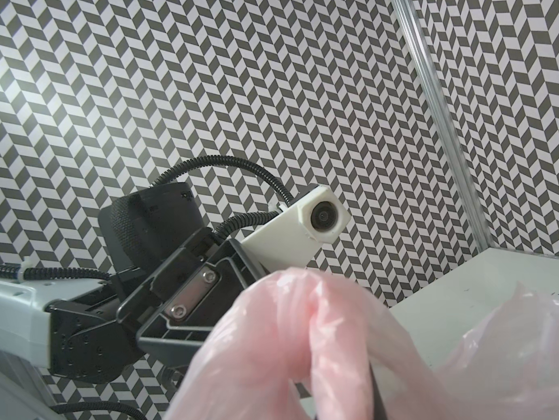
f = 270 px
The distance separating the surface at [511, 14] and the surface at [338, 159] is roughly 39.2 centimetres.
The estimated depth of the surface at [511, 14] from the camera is 38.4 centimetres.
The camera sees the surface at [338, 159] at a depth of 62.6 centimetres.
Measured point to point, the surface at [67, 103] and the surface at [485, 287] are 87.0 centimetres apart.
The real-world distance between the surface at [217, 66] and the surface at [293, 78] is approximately 16.1 centimetres.
